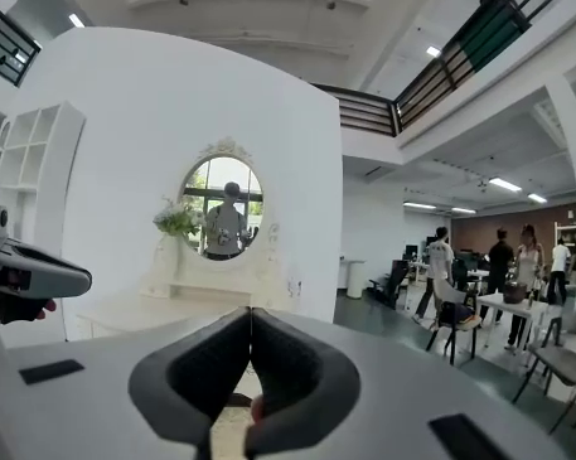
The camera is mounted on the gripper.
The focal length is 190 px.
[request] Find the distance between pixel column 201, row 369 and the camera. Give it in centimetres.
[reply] 6.7 cm
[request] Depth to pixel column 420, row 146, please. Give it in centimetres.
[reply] 230.9 cm
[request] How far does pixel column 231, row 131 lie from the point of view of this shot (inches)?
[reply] 36.3 in
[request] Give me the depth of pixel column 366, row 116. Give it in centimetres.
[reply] 272.9 cm
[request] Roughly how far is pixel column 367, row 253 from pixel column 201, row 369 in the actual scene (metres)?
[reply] 3.990 m
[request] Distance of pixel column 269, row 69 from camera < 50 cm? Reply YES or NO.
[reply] NO
